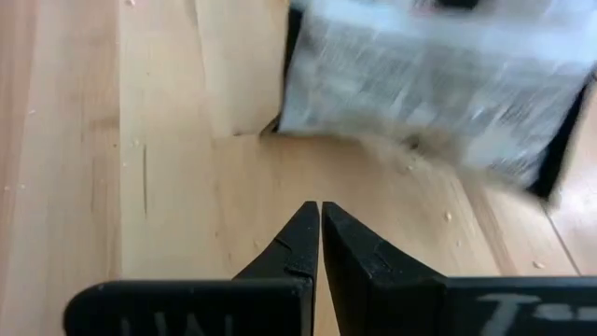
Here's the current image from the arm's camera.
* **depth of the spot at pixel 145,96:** 16.8 cm
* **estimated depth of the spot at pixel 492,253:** 16.0 cm
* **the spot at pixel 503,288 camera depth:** 3.5 cm
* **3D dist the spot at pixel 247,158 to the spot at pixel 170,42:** 9.1 cm
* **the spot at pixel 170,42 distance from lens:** 18.5 cm
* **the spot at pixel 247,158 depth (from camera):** 16.2 cm
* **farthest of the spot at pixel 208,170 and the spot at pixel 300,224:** the spot at pixel 208,170
